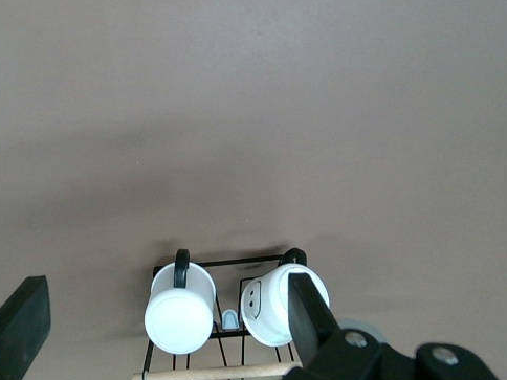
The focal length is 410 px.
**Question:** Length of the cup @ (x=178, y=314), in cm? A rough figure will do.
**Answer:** about 11 centimeters

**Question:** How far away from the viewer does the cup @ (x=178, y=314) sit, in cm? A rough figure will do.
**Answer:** about 50 centimeters

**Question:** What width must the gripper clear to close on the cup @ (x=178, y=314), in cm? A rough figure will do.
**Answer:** about 8 centimeters

